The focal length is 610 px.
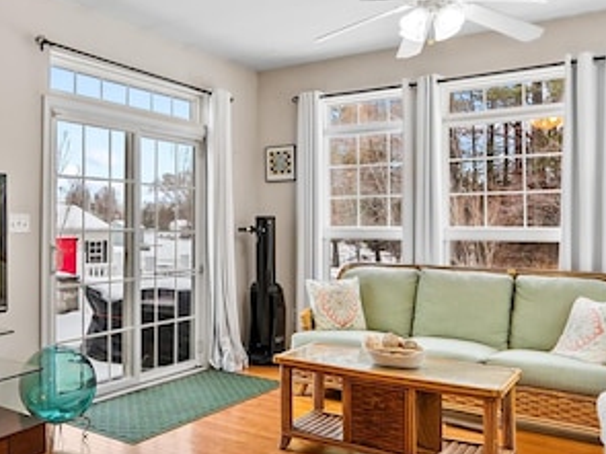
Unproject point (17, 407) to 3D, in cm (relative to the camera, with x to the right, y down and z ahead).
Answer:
(-174, 112, 347)

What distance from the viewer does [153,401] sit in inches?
166

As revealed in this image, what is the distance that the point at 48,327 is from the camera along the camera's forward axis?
12.0ft

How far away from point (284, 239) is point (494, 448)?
314 centimetres

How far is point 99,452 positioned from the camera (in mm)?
3203

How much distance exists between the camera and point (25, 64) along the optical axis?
355cm

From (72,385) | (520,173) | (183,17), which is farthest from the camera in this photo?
(520,173)

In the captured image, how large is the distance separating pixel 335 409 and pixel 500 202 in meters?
2.10

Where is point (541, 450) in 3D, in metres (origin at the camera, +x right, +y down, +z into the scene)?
(1.27, 1.25, 3.79)

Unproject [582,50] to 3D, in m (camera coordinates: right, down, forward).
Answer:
(1.89, -1.24, 4.92)

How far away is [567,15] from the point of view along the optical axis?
16.1 ft

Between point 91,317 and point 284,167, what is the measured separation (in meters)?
2.51

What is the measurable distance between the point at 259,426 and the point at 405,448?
3.24 ft

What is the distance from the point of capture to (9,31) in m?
3.44

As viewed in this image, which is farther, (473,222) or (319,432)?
(473,222)

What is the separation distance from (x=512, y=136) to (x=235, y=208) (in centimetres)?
233

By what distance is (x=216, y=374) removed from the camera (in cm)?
510

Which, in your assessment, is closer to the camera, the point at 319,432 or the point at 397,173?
the point at 319,432

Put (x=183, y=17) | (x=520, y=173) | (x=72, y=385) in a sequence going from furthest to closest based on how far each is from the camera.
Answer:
1. (x=520, y=173)
2. (x=183, y=17)
3. (x=72, y=385)

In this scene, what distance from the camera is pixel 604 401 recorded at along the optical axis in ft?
9.72

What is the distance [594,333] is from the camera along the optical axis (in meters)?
4.19

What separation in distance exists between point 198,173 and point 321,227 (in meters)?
1.23

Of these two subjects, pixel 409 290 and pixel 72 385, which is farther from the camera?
pixel 409 290
